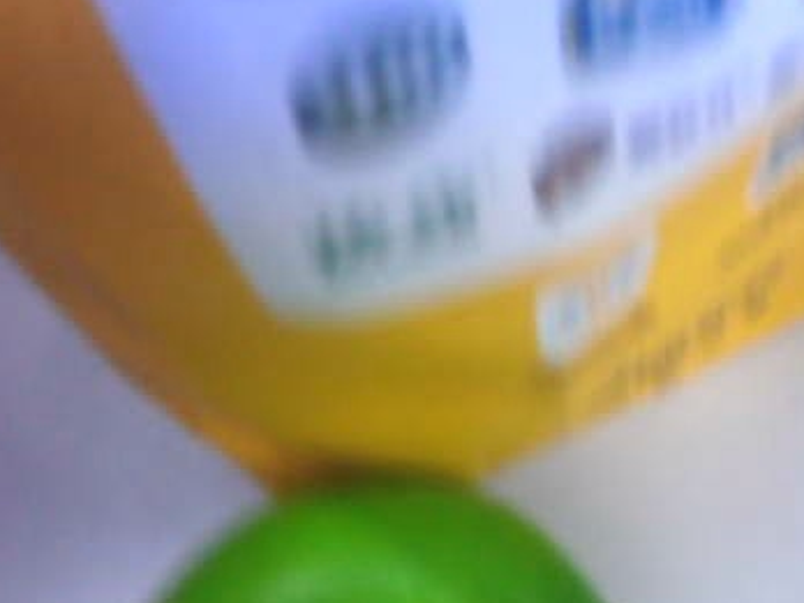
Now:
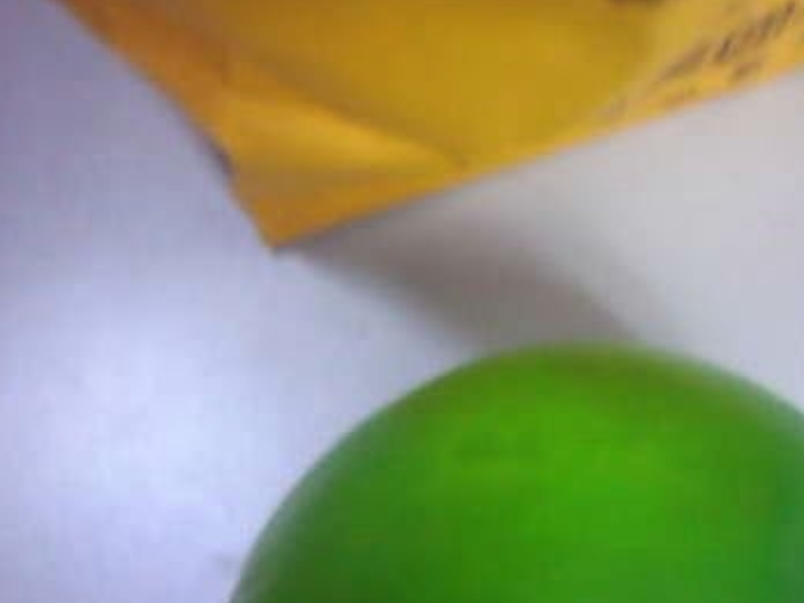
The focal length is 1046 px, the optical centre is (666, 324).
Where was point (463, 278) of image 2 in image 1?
hidden
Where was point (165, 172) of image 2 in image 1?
[233, 516]
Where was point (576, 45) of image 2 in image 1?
[515, 413]
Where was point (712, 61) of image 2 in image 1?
[636, 380]
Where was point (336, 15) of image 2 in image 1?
[352, 425]
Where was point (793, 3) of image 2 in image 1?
[687, 334]
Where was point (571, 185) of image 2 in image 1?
[545, 482]
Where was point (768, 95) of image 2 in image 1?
[694, 389]
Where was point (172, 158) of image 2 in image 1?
[237, 505]
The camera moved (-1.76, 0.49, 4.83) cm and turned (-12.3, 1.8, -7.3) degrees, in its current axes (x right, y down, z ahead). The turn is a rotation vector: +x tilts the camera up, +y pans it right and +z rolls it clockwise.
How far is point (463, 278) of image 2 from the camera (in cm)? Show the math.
In image 1: hidden, so can't triangulate
Depth: about 16.5 cm
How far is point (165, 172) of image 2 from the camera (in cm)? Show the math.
In image 1: (233, 516)
Lens distortion: small
Without the rotation = (233, 516) rotated by (12.3, -1.8, 7.3) degrees = (192, 232)
Shift in y = 232 - 172 = 60 px
Pixels from centre = 232 - 324 = -92 px
Depth = (focal length * move down - pixels from centre * move ahead) / shift = (1046 * 0.49 - (-92) * 4.83) / 60 = (512.54 - (-444.36)) / 60 = 956.9 / 60 = 15.9 cm
